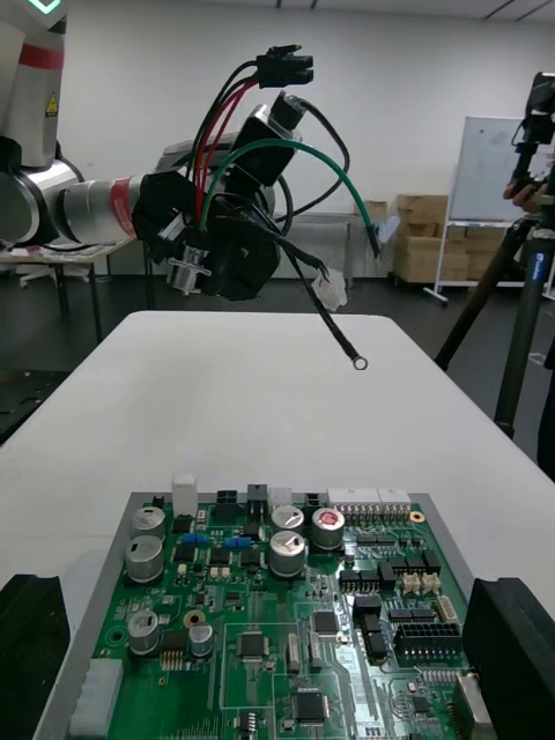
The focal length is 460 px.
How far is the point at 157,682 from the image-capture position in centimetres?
17.7

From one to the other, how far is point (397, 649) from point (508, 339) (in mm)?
3831

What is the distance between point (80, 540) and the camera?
0.444 metres

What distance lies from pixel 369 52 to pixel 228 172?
16.452 feet

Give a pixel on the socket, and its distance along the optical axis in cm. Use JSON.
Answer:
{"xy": [187, 274], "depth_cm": 32.3}

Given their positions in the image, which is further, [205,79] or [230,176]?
[205,79]

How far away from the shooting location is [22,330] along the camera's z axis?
333.7 centimetres

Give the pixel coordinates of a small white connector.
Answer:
(331,290)

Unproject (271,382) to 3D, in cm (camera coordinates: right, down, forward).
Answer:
(0.0, 2.0, 82.6)

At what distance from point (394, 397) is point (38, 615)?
74.3 cm

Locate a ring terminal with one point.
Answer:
(361, 363)

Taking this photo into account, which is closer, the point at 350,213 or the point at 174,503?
the point at 174,503

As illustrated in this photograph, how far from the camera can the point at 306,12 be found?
419.6 cm

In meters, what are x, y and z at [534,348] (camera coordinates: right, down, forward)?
(1.980, -0.170, 3.390)

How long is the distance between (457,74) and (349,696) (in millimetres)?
5581

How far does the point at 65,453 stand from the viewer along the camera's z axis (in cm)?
58.9

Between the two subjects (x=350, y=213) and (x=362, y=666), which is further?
(x=350, y=213)

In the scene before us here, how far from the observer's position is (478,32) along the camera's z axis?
438.8 centimetres

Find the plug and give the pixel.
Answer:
(283, 67)

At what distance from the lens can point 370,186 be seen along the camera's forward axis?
4.685 metres

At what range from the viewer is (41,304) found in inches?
157.55
